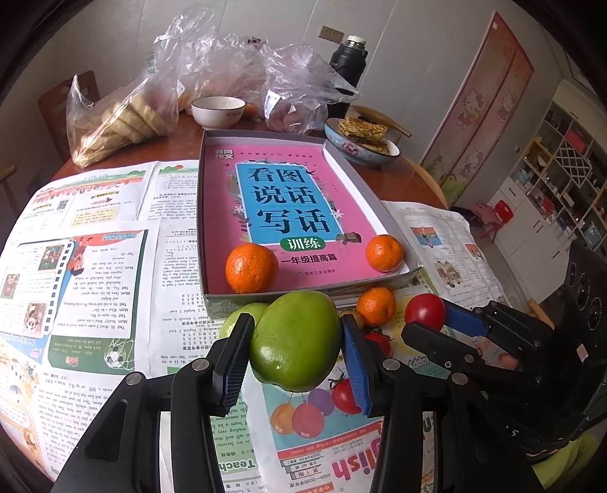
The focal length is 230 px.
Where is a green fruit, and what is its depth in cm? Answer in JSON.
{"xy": [296, 341], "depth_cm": 9.4}
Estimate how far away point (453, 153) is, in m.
1.505
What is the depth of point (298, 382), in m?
0.091
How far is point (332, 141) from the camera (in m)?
0.446
